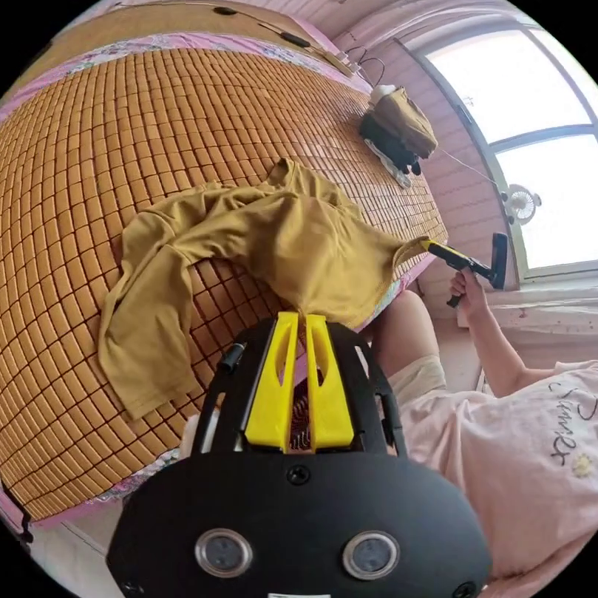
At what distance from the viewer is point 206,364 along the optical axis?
0.828 feet

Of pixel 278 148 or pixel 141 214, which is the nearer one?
pixel 141 214

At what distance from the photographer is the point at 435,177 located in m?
1.20

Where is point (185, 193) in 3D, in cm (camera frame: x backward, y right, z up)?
(-25.6, -16.4, 15.4)

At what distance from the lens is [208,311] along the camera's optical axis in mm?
265

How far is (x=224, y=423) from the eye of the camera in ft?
0.20

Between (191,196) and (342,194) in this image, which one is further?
(342,194)

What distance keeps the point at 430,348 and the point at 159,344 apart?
0.57 metres

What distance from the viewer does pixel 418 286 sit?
1.78 meters

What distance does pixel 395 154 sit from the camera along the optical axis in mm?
559

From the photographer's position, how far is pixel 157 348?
21.9cm

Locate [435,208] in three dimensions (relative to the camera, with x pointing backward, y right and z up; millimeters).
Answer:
(-868, 687, 469)

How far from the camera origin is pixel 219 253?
0.887 ft

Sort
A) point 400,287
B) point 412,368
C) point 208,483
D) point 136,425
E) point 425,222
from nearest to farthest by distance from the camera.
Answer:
point 208,483, point 136,425, point 412,368, point 400,287, point 425,222

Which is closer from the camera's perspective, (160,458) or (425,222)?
(160,458)

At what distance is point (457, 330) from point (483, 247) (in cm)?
71.2

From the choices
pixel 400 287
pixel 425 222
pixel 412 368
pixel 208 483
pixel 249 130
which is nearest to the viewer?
pixel 208 483

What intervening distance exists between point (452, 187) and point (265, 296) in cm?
164.5

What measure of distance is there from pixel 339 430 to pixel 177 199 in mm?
306

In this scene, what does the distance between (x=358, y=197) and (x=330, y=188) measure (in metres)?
0.12

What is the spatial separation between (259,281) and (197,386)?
0.17 meters

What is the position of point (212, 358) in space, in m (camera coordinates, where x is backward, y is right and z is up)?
(-0.258, -0.116, -0.078)

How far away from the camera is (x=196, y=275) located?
0.856 ft
